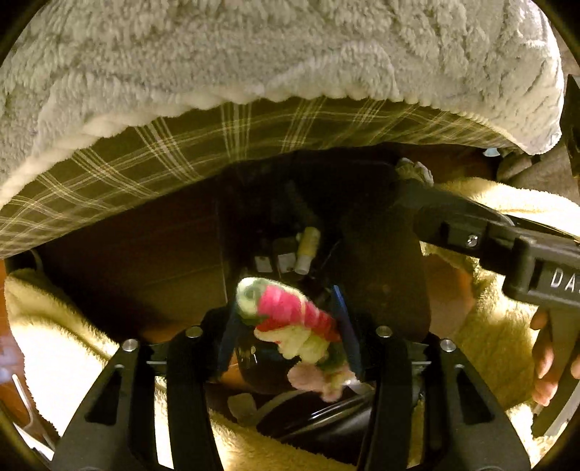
1. The surface at (100, 229) is how far from the camera?
11.7 inches from the camera.
2. Please report the distance between the lens and the plaid sheet at (218, 145).
Roughly 4.7 inches from the viewpoint.
3. Next, the distance between the grey fluffy blanket at (253, 54) and the surface at (145, 190).
Estimated: 5.4 inches.
4. How far is it from the surface at (100, 229) over to the surface at (418, 262)?
Looks like 19.3 inches.
5. How far into the scene is the grey fluffy blanket at (253, 54), counting from the camera?
I'd estimate 1.9 inches.
6. How long would a straight line from the plaid sheet at (218, 145) to the surface at (280, 140) be?
Estimated: 1.7 inches.
7. What's the distance from my viewpoint to the surface at (280, 140)?
Estimated at 5.5 inches.
8. Which is the closer of the two, the surface at (145, 190) or the surface at (293, 43)?
Going with the surface at (293, 43).
